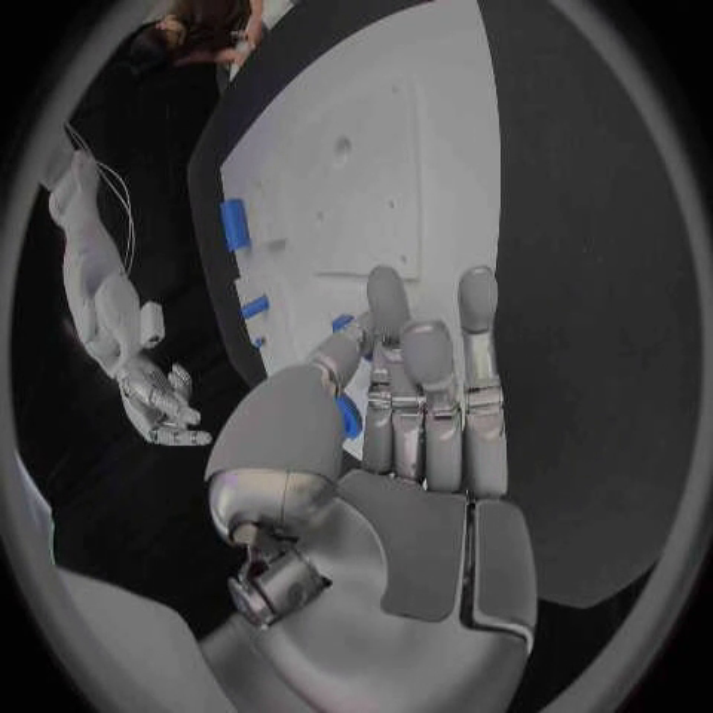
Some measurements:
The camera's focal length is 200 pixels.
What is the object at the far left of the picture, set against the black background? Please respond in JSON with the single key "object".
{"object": "white robotic arm with a hand"}
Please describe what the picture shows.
A grey robotic hand reaches over a pale surface bearing a flat white panel and several blue pieces, with a second robotic arm at the left and part of a person visible at the top.
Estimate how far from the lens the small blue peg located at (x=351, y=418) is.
9.7 inches
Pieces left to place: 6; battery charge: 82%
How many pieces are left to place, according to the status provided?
6 pieces
